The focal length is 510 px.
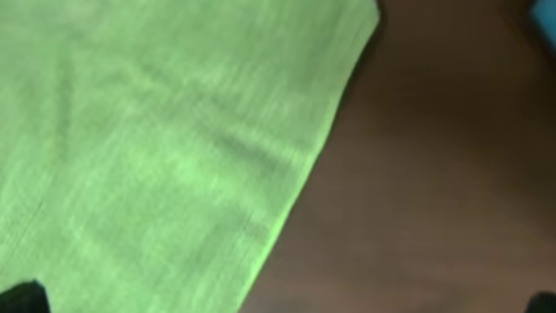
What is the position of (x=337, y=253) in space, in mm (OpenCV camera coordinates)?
(33, 53, 283)

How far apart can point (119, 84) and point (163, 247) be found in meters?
0.100

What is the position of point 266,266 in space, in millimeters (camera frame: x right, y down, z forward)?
(-6, 60, 284)

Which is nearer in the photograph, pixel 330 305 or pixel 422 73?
pixel 330 305

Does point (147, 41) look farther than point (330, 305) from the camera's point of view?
Yes

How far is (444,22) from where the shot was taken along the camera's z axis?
305mm

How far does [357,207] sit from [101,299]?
0.491ft

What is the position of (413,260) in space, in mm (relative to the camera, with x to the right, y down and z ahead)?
(74, 56, 280)

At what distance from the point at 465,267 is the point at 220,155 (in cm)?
14.8

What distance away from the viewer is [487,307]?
27.3cm

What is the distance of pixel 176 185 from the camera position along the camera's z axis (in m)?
0.292

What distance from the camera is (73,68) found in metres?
0.310

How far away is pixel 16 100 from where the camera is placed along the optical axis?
30.8cm

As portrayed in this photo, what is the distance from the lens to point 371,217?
286 mm

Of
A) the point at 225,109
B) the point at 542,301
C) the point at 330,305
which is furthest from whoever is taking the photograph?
the point at 225,109

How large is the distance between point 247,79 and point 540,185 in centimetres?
17.7

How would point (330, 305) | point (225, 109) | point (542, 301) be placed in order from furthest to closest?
point (225, 109), point (330, 305), point (542, 301)

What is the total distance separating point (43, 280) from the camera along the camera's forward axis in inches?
11.28

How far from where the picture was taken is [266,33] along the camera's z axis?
30.7 cm

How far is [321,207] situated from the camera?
289 mm

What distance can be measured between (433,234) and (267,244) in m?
0.091

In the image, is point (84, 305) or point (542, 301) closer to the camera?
point (542, 301)
